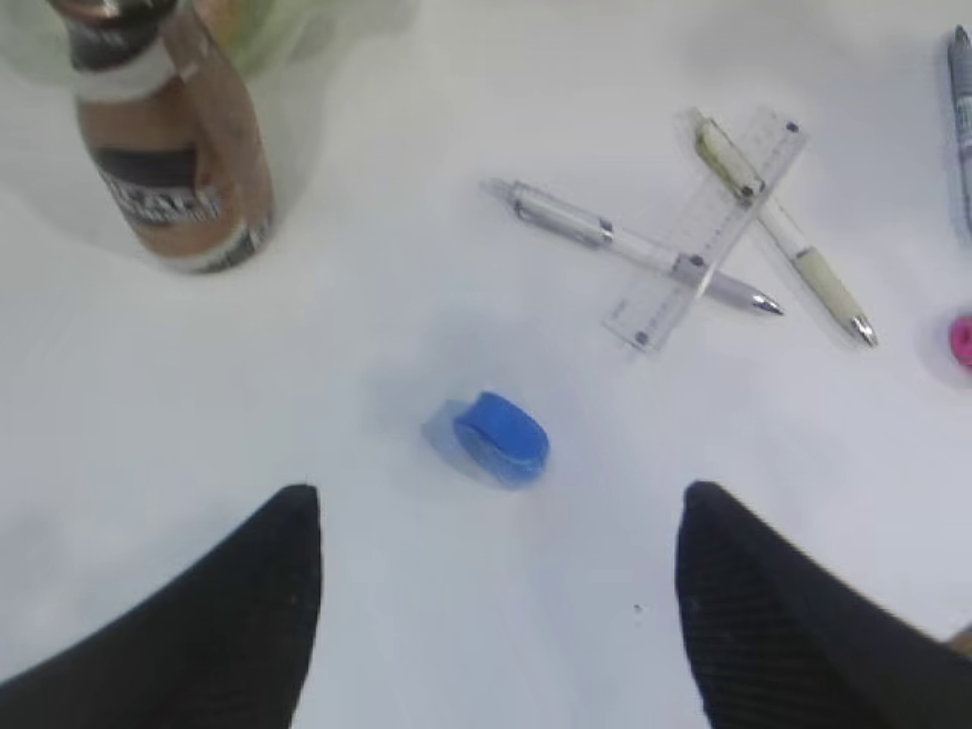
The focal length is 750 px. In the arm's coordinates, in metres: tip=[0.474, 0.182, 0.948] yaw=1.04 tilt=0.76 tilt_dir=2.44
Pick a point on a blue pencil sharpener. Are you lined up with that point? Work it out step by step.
Blue pencil sharpener: at (501, 438)
Where the gripper would land if lowered vertically: (419, 593)
Gap right in the image ≈ 0.025 m
Gap up in the image ≈ 0.053 m
Image right, in the arm's axes = (cos(yaw), sin(yaw)) = (cos(1.04), sin(1.04)) = (0.506, 0.862)
Image up, in the arm's axes = (-sin(yaw), cos(yaw)) = (-0.862, 0.506)
Move = gap right · image right + gap up · image up = 0.025 · (0.506, 0.862) + 0.053 · (-0.862, 0.506) = (-0.033, 0.048) m
Target = tip + move = (0.474, 0.182) + (-0.033, 0.048) = (0.441, 0.230) m
Distance to move = √((-0.033)² + 0.048²) = 0.058 m
Lined up (within 0.02 m)? 0.058 ≥ 0.02, so no
